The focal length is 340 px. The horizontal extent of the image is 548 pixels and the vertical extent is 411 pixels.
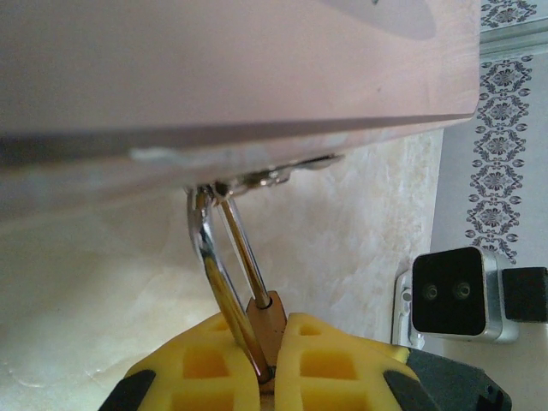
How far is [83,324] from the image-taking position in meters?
0.101

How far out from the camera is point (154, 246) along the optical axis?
0.391 feet

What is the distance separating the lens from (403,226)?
377mm

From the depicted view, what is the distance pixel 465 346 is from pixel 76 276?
6.59 inches

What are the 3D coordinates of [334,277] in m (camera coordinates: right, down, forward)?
(0.047, 0.050, 0.240)

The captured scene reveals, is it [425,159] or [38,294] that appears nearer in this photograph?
[38,294]

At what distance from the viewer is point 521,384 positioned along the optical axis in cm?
14.0

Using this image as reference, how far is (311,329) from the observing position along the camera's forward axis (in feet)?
0.265

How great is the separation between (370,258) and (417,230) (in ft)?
0.551

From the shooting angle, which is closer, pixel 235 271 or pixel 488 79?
pixel 235 271

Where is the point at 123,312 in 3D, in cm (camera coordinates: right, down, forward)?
(-4.8, 3.5, 11.1)

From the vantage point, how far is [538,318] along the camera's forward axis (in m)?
0.143

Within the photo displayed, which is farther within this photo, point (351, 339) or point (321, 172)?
point (321, 172)

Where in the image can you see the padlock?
[265,312]

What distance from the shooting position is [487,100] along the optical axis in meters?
0.571

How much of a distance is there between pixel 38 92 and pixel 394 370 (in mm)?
69

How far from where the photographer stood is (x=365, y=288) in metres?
0.293

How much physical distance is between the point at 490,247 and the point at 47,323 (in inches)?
23.41
